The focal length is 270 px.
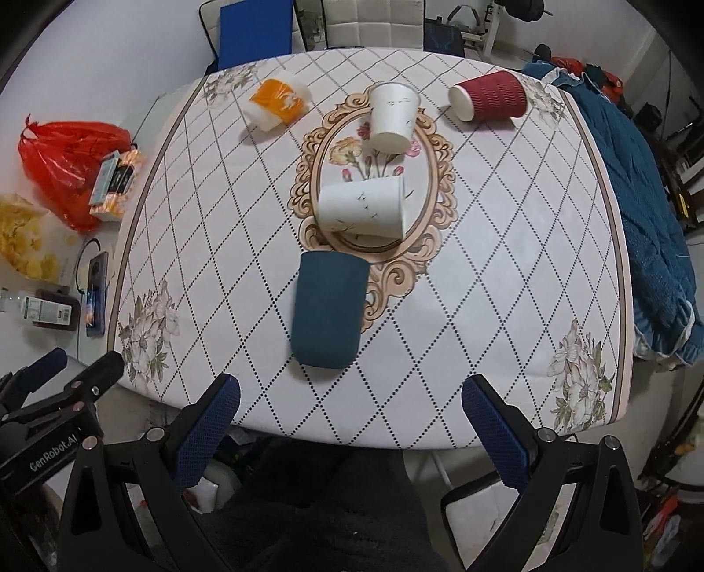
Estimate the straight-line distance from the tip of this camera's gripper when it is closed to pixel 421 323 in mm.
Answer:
183

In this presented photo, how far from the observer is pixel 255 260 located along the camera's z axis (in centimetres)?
32.4

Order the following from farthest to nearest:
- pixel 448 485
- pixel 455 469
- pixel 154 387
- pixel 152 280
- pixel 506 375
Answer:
pixel 455 469 > pixel 448 485 > pixel 152 280 > pixel 154 387 > pixel 506 375

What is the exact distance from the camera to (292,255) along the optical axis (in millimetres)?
321

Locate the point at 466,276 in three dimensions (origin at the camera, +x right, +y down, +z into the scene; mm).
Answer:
(137, -26, 297)

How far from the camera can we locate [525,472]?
2.15 inches

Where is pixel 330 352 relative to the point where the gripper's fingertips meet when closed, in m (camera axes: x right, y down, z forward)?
(-0.018, 0.012, 0.113)

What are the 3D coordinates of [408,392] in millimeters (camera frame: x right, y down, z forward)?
(65, 103, 283)

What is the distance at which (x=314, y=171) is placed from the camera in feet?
1.10

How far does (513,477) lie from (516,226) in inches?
12.97

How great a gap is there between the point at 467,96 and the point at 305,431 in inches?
19.31

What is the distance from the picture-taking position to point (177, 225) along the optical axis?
1.143ft

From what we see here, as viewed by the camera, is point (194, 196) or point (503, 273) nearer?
point (503, 273)

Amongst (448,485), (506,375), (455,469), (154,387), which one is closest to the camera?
(506,375)

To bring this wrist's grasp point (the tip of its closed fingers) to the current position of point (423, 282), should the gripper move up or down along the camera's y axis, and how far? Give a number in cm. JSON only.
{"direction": "up", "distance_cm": 5.5}

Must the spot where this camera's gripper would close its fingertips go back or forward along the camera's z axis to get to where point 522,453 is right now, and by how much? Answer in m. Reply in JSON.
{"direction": "back", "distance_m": 0.071}

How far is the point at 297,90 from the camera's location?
302 mm

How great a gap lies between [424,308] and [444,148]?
0.23 meters

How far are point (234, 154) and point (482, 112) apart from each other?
38.4 cm

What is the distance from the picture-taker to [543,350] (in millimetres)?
272

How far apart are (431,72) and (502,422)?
21.58 inches

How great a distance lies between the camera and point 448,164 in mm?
321

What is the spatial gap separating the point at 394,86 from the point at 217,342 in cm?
40.4

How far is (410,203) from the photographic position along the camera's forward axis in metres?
0.32

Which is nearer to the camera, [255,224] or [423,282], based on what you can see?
[423,282]

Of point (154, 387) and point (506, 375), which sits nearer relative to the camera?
point (506, 375)

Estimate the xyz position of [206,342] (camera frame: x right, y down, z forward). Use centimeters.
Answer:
(-18.5, 5.7, 31.4)
